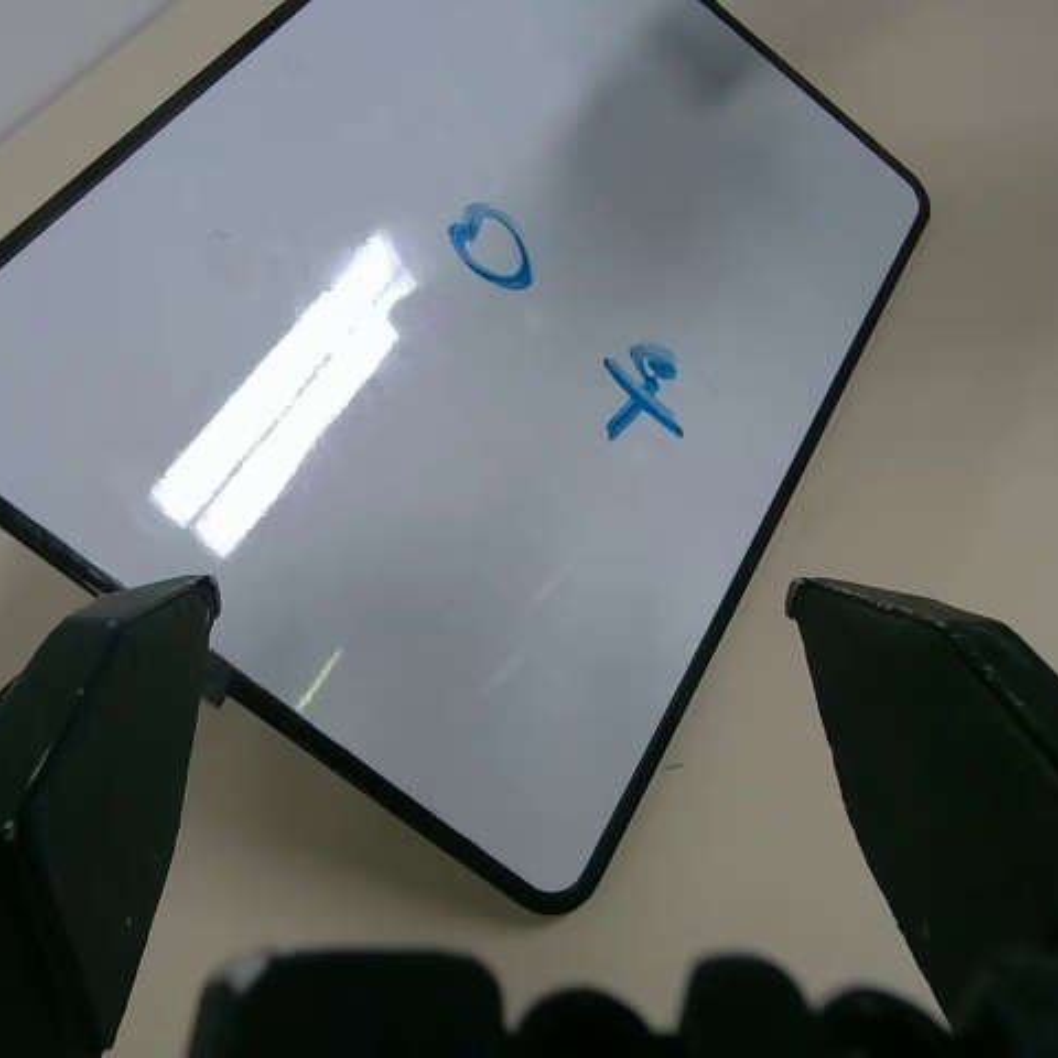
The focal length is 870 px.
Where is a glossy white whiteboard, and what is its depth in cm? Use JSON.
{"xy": [247, 373], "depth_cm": 19.7}
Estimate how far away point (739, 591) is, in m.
0.23
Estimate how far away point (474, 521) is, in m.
0.21
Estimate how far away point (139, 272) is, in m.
0.19
